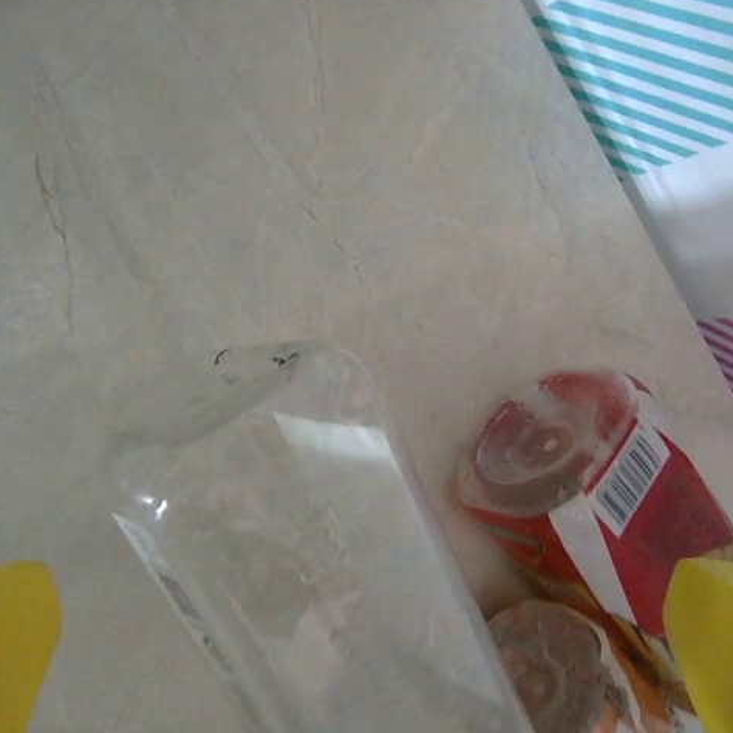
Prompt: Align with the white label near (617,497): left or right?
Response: right

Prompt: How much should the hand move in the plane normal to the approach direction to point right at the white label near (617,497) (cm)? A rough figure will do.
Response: right by 8, down by 5

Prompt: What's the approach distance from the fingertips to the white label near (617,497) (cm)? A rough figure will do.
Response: 8

